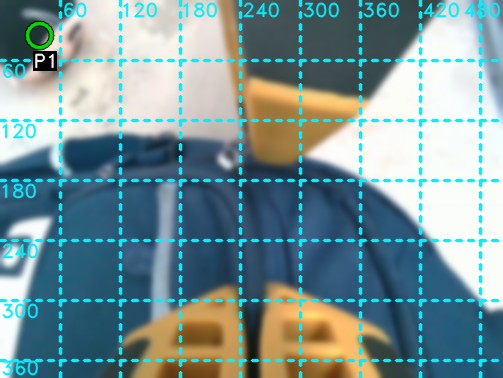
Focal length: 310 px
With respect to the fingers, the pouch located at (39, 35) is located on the left.
